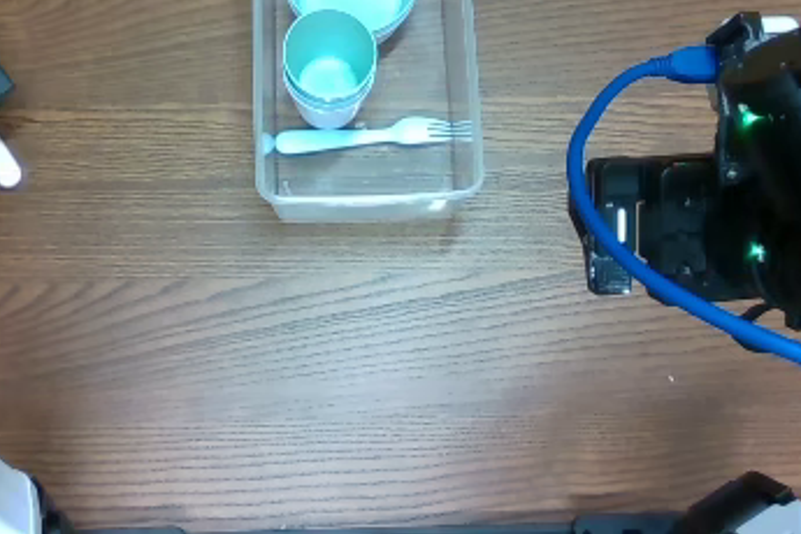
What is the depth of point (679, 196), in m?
0.484
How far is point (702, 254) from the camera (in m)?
0.489
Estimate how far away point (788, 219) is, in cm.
43.6
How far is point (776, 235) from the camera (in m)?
0.445
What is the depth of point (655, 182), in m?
0.481
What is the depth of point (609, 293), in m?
0.511
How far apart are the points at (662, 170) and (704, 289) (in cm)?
5.9
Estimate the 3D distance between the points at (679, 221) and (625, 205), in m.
0.026
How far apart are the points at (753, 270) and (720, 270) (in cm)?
3.0
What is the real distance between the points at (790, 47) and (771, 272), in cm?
10.0
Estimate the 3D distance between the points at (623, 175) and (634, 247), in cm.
3.5
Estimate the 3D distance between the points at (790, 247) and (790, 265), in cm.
0.7
